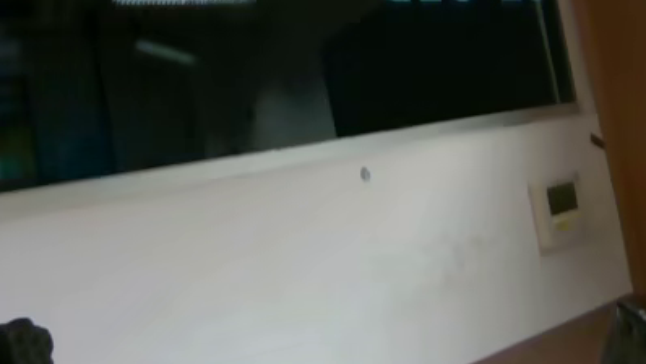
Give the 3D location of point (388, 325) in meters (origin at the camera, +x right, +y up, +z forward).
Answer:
(0.097, -0.212, 0.793)

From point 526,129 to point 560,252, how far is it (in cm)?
23.6

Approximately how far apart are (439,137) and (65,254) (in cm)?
57.1

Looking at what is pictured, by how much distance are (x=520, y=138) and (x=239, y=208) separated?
543 mm

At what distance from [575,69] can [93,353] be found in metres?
1.00

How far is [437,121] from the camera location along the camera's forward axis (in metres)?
0.91

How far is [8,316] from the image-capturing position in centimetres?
55.9

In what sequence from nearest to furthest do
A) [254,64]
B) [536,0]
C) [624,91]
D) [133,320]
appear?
[133,320], [254,64], [624,91], [536,0]

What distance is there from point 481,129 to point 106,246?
624 millimetres

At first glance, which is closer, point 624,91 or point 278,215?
point 278,215

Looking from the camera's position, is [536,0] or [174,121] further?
[536,0]

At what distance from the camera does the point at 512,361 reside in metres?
0.84

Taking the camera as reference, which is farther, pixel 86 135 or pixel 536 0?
pixel 536 0

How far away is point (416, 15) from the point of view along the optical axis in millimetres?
916

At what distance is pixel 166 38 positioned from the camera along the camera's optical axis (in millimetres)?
691

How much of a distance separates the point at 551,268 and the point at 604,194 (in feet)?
0.69

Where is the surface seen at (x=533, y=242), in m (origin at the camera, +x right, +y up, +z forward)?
(0.373, -0.107, 0.950)

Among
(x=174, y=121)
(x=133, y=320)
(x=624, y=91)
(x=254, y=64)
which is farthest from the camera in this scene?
(x=624, y=91)

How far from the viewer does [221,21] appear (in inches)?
28.91

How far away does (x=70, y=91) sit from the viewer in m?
0.63

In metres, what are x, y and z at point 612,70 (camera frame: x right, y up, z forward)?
(0.560, 0.216, 1.019)

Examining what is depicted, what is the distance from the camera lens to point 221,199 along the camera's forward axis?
68.1 centimetres

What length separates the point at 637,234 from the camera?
1035 mm
